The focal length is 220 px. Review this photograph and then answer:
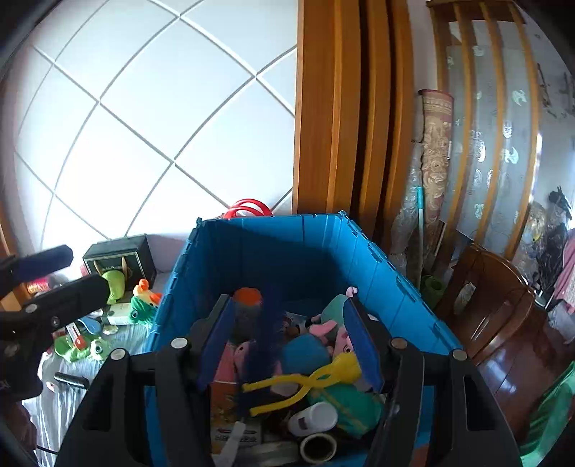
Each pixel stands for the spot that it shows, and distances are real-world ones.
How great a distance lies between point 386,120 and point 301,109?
13.17 inches

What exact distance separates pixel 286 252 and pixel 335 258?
0.140m

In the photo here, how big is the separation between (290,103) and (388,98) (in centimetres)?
37.9

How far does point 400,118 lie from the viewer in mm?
693

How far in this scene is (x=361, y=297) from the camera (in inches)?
18.42

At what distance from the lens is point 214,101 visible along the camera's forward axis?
2.040 feet

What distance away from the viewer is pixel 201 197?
0.770m

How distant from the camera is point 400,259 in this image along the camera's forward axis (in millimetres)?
1054

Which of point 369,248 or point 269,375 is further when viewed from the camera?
point 369,248

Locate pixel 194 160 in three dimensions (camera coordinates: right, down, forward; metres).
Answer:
(-0.330, -0.293, 0.700)

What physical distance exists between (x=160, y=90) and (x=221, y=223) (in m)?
0.542

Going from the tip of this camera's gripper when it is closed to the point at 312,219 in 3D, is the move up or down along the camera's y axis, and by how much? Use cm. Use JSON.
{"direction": "up", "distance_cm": 10.3}

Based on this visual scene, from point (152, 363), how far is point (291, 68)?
0.898 meters

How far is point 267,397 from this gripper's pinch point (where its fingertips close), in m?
0.273

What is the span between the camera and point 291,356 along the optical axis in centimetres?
36.7

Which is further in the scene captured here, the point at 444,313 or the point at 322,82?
the point at 444,313

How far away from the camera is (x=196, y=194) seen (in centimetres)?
75.9

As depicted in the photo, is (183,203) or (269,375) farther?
(183,203)

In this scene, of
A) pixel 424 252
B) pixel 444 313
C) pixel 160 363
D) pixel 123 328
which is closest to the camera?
pixel 160 363

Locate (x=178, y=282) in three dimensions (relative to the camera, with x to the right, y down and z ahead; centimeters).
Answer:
(-18.0, 6.6, 33.1)

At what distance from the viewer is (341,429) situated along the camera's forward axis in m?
0.233

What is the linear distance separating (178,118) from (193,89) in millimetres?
114

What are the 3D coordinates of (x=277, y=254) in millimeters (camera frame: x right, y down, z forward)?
(-29, 32, 636)

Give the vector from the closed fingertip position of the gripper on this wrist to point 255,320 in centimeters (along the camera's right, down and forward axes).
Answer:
(-8.1, 15.6, 39.7)

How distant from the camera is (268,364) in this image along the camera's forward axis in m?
0.346

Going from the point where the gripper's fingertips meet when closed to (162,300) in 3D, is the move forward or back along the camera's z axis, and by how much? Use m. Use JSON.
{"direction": "forward", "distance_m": 0.155}

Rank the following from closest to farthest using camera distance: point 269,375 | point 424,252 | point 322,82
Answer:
point 269,375 → point 322,82 → point 424,252
